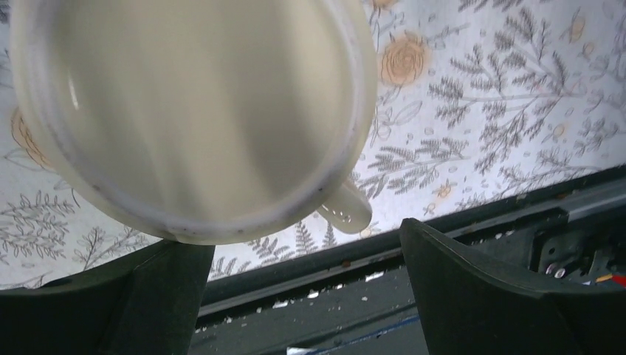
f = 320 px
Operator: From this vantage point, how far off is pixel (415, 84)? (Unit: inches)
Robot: 7.5 inches
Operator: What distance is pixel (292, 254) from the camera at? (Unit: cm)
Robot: 22.0 centimeters
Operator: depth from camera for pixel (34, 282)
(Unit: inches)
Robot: 7.3 inches
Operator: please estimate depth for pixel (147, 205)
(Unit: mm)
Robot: 94 millimeters
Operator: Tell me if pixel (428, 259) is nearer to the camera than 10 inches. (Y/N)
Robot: Y
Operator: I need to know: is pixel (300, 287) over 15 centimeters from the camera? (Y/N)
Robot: Y
